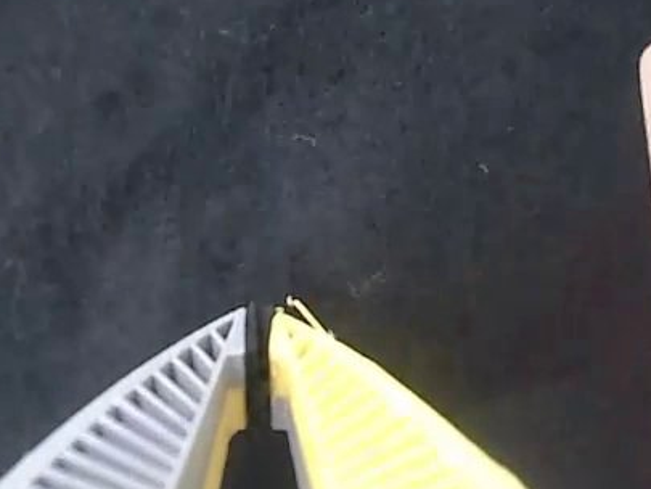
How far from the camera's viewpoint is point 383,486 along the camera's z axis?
87 millimetres

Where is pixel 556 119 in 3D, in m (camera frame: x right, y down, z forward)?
(0.044, -0.024, 0.140)

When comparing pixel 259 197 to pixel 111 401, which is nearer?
pixel 111 401

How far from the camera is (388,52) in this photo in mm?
141

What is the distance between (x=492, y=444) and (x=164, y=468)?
6.8cm

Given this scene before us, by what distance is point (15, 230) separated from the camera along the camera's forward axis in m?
0.138

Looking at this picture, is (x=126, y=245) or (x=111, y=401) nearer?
(x=111, y=401)

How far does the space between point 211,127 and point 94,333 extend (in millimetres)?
45

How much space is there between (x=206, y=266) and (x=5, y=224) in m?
0.040

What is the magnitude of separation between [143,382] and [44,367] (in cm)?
4.2

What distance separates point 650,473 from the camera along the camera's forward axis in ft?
0.445

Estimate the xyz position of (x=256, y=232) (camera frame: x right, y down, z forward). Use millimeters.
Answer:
(-13, -2, 138)

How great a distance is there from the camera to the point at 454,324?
13.7 cm

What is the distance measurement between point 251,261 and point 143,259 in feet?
0.067

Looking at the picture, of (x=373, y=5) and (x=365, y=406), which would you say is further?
(x=373, y=5)

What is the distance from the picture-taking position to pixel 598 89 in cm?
14.1

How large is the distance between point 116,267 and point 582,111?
0.306ft

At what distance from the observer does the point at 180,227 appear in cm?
13.8

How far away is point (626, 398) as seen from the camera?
0.137 meters

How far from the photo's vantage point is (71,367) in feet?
0.445

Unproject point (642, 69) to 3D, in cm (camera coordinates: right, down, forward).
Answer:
(6.0, -3.3, 14.0)
